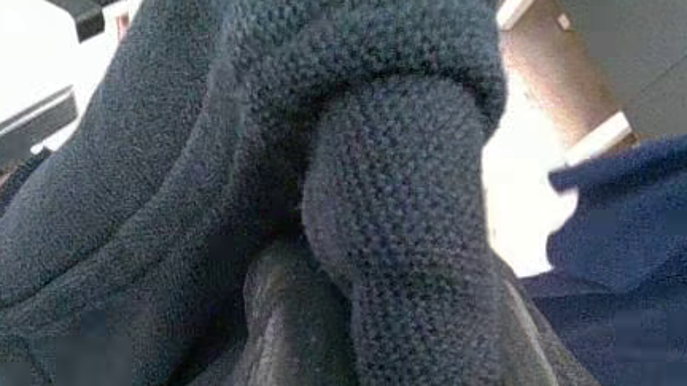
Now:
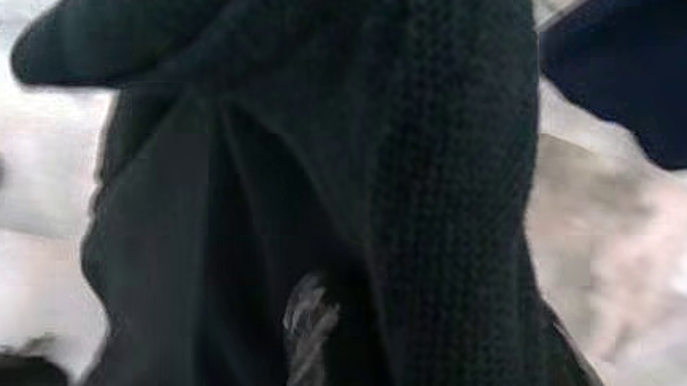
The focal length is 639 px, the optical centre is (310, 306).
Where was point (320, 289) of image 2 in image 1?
on the gripper
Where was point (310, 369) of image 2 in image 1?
on the gripper
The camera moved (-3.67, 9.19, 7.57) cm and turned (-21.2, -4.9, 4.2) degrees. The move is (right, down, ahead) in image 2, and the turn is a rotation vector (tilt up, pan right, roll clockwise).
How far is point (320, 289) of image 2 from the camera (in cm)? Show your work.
In image 1: it moves with the camera, so can't triangulate
Estimated depth ~ 8.1 cm
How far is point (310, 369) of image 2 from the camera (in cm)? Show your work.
In image 1: it moves with the camera, so can't triangulate
Estimated depth ~ 6.7 cm
